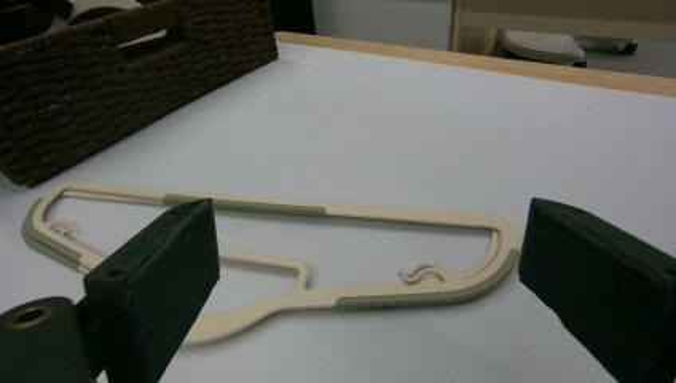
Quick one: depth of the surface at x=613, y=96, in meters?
approximately 0.350 m
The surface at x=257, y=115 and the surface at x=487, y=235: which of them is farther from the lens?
the surface at x=257, y=115
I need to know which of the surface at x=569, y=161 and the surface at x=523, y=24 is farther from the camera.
the surface at x=523, y=24
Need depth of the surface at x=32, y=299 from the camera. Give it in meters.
approximately 0.243 m
